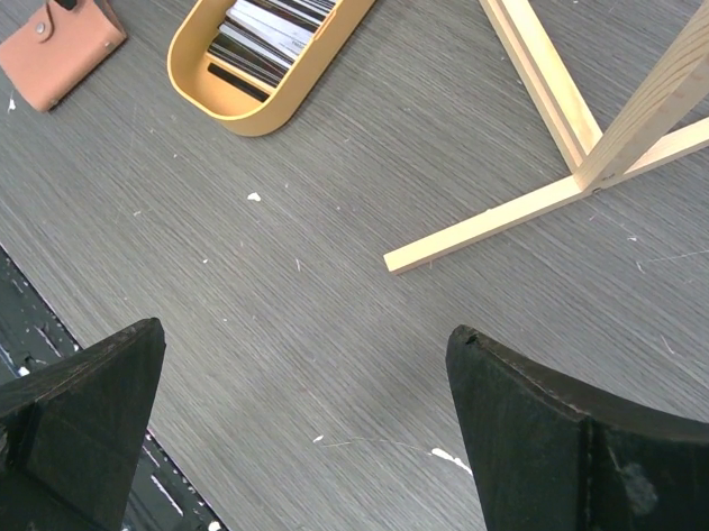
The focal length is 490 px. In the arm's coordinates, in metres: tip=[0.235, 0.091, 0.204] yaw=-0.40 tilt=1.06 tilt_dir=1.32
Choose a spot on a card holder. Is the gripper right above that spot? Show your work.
Card holder: pixel (64, 42)
Spot straight below the gripper: (381, 347)
Gap right in the picture ≈ -0.267 m
Gap up in the picture ≈ 0.269 m
Picture right, in the arm's axes = (cos(yaw), sin(yaw)) = (cos(-0.40), sin(-0.40)) = (0.921, -0.389)
Picture up, in the arm's axes = (-sin(yaw), cos(yaw)) = (0.389, 0.921)
Move = gap right * picture right + gap up * picture up = -0.267 * (0.921, -0.389) + 0.269 * (0.389, 0.921) = (-0.141, 0.352) m
New position = tip + move = (0.235, 0.091) + (-0.141, 0.352) = (0.094, 0.443) m
Length of the move = sqrt((-0.141)^2 + 0.352^2) = 0.379 m
Lined up (within 0.02 m)? 0.379 >= 0.02, so no
